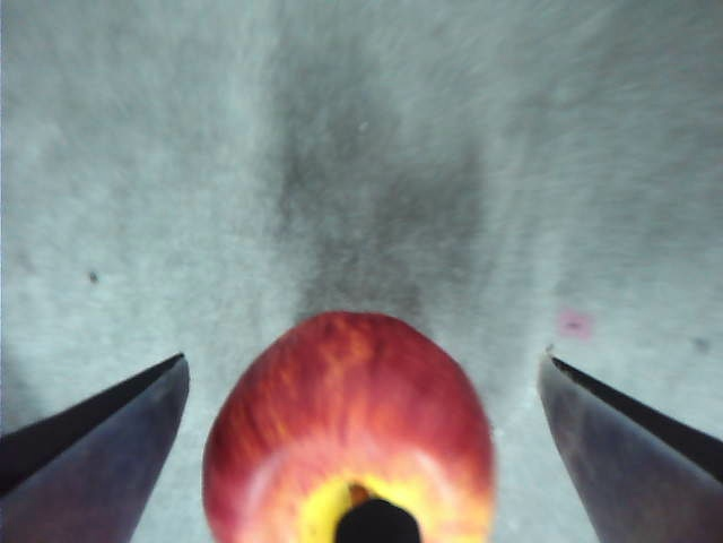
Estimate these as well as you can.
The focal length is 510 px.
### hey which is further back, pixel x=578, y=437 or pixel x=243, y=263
pixel x=243, y=263

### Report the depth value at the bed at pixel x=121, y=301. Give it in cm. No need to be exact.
There isn't a bed in this view.

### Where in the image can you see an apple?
x=348, y=434

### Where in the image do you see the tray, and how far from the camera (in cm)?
I don't see any tray in this image.

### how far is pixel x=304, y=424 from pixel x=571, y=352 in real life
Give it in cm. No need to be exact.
10 centimeters

